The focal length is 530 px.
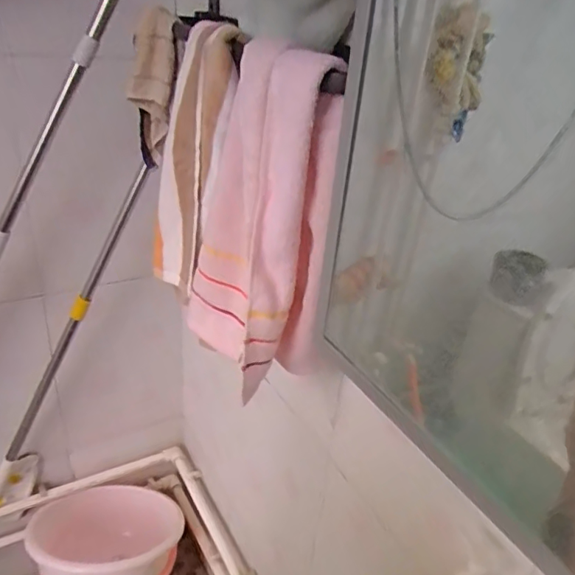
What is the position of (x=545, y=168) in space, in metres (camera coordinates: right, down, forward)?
(0.733, -0.338, 1.491)

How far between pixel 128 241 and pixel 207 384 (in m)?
0.370

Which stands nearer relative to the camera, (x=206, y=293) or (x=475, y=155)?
(x=206, y=293)

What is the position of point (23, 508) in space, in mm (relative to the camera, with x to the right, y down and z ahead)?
(-635, 530, 1264)

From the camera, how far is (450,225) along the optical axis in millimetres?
1572

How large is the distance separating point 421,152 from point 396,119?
12.9 centimetres

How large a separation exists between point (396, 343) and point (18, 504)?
4.045 ft

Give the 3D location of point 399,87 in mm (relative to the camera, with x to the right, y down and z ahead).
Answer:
(272, -488, 1283)

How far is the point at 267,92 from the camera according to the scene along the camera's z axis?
0.493m

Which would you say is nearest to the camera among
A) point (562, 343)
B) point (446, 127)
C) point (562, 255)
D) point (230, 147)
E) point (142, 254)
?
point (230, 147)

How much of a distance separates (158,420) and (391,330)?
846 millimetres

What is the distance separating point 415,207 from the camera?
1539 mm

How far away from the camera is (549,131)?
4.654ft

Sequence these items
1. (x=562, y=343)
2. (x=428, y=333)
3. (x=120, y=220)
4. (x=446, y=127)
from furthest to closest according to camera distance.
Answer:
(x=428, y=333) > (x=562, y=343) > (x=446, y=127) > (x=120, y=220)

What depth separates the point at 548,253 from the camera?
2.189 meters

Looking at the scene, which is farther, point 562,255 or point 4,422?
point 562,255

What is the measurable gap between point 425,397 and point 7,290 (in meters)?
1.478

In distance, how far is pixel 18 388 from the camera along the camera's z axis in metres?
1.126

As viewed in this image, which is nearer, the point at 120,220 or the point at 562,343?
the point at 120,220

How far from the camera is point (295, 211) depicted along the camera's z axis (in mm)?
513

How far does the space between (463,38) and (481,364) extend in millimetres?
1107

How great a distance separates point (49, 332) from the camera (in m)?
1.062

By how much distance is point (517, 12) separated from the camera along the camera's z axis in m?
1.302
